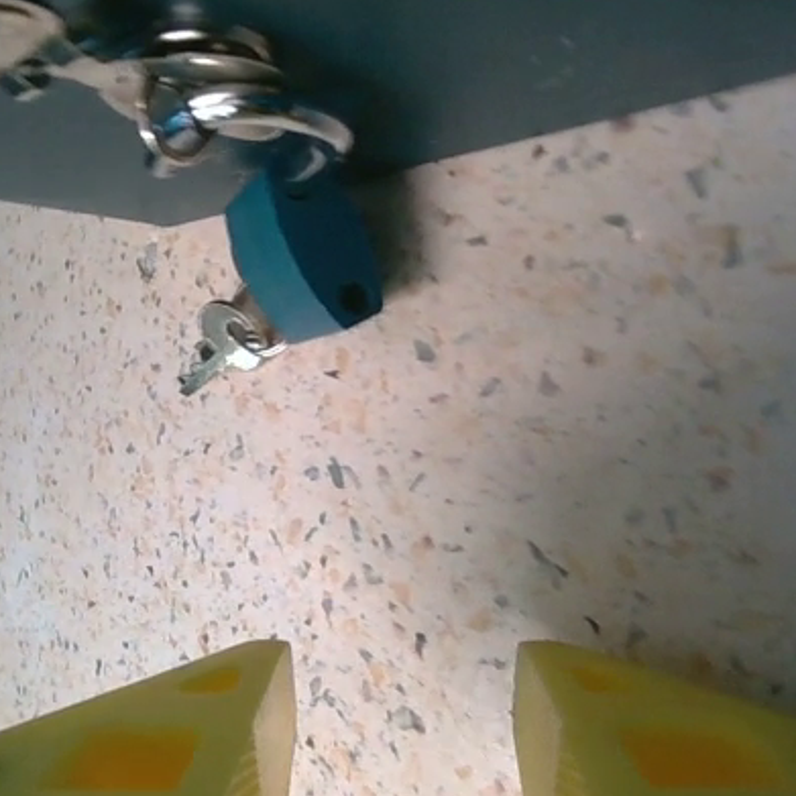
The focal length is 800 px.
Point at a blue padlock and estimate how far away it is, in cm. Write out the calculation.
Pixel: (300, 243)
Endpoints: (272, 159), (330, 332)
Apparent size = √((330 − 272)² + (332 − 159)²) = 182 px
Physical size ≈ 2.4 cm
Distance from the camera = focal length × physical size ÷ apparent size = 800 × 2.4 ÷ 182 = 10.5 cm
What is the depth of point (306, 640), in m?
0.133
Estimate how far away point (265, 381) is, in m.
0.142
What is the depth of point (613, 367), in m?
0.095
